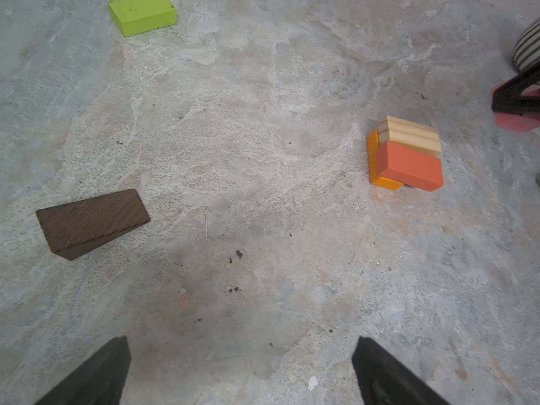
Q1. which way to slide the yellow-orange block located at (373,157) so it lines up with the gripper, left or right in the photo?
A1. left

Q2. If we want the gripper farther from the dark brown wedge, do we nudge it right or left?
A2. right

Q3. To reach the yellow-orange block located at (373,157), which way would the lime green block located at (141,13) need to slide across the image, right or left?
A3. right

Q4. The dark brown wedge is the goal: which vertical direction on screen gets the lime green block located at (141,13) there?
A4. down

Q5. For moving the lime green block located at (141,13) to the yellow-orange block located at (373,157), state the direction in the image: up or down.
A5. down

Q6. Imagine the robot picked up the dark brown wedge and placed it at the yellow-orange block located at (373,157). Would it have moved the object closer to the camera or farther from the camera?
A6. farther

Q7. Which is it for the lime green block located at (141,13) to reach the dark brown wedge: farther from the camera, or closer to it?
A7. closer

